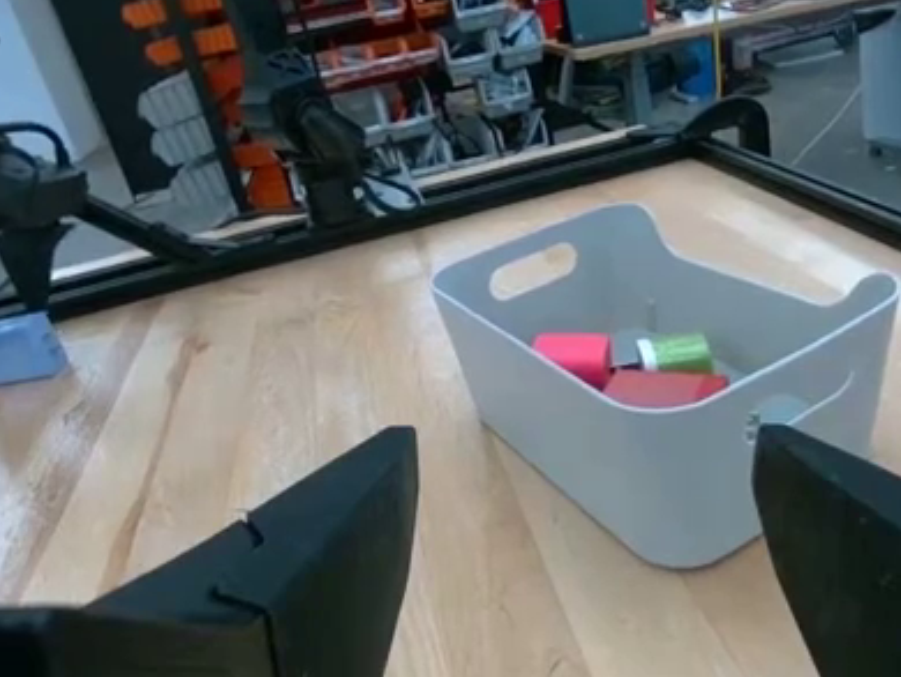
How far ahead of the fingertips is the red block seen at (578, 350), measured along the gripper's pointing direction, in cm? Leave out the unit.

26.6

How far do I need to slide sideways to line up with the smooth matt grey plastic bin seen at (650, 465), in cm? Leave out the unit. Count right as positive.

+3.7

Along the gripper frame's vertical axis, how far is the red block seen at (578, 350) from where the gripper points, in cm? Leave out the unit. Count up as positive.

-9.1

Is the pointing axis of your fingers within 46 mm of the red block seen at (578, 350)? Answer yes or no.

no

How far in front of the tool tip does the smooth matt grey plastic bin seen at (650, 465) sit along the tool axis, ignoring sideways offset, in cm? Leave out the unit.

13.0

